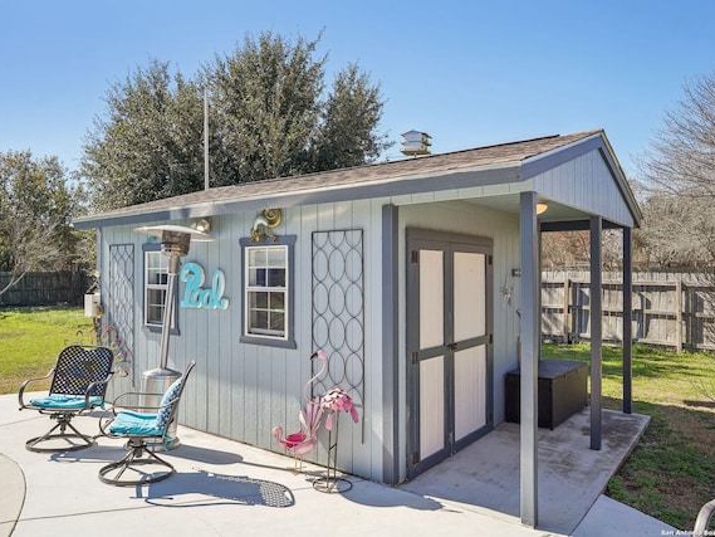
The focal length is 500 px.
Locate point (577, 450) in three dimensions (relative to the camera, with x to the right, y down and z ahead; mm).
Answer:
(2109, 1745, 4761)

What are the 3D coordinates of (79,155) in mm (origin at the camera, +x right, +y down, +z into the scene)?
(-7959, -3247, 14540)

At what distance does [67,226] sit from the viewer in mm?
22694

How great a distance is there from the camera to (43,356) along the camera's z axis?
9752 mm

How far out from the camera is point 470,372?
512 cm

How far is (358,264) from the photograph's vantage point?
4.18 metres

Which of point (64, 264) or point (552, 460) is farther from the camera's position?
point (64, 264)

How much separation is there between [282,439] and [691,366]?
7.75 meters

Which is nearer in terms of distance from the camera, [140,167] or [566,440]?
[566,440]

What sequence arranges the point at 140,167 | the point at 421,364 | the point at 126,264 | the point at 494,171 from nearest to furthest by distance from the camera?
1. the point at 494,171
2. the point at 421,364
3. the point at 126,264
4. the point at 140,167

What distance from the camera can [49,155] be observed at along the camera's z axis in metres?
23.3

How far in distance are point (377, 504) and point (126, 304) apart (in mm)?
4327

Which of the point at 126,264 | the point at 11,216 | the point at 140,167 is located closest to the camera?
the point at 126,264

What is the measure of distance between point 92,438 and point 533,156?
4821 mm

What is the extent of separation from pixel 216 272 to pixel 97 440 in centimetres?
206

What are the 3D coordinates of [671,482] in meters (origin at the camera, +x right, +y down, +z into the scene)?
(2.60, 1.77, 4.10)

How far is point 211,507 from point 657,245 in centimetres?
1467

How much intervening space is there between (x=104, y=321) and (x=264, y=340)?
122 inches

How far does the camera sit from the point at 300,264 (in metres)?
4.59

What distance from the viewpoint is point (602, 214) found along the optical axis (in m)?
4.91

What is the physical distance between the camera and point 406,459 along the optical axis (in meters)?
4.07

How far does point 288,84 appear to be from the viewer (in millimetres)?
14651

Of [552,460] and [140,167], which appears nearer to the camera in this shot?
[552,460]
